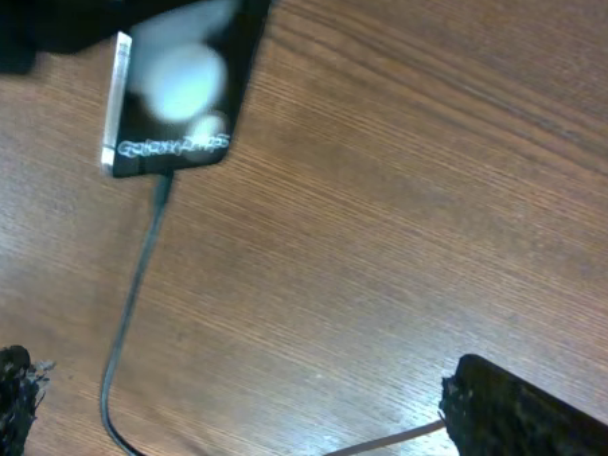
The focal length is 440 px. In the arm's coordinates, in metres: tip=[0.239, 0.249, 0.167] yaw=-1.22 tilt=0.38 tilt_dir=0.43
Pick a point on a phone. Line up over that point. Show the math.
Phone: at (183, 63)
Going straight down, the gripper lands at: (256, 253)
Error right in the picture ≈ -0.030 m
Error up in the picture ≈ 0.093 m
Picture right, in the arm's axes = (cos(yaw), sin(yaw)) = (cos(-1.22), sin(-1.22)) = (0.344, -0.939)
Picture up, in the arm's axes = (-sin(yaw), cos(yaw)) = (0.939, 0.344)
Move = error right × picture right + error up × picture up = -0.030 × (0.344, -0.939) + 0.093 × (0.939, 0.344) = (0.077, 0.060) m
New position = tip + move = (0.239, 0.249) + (0.077, 0.060) = (0.316, 0.309) m
Length of the move = √(0.077² + 0.060²) = 0.098 m
Lined up to begin with (within 0.02 m)? 0.098 ≥ 0.02, so no
